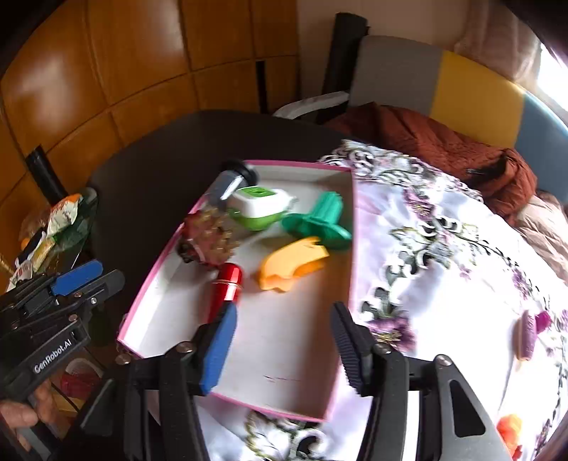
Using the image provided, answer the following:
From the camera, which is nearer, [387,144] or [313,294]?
[313,294]

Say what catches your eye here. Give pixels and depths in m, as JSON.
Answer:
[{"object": "floral cloth", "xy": [444, 248], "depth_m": 0.228}]

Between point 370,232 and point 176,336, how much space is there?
0.787 feet

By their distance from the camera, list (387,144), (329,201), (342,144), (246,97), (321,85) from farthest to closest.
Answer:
(321,85), (246,97), (387,144), (342,144), (329,201)

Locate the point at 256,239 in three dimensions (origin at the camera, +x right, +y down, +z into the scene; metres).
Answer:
(-0.030, -0.010, 0.249)

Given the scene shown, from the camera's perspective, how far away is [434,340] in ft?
0.53

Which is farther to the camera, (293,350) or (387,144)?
(387,144)

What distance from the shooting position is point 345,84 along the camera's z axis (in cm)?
80.8

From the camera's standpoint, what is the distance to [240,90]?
2.941 ft

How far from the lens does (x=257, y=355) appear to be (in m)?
0.17

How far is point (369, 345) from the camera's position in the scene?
0.08 m

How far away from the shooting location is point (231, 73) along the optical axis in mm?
796

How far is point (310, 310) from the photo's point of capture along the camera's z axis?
7.54 inches

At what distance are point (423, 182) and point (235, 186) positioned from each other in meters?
0.31

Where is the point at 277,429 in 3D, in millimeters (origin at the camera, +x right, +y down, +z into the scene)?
(-4, 146, 130)

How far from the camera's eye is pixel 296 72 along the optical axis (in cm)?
105.2

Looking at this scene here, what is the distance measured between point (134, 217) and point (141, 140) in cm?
48.3

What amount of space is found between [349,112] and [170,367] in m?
0.93
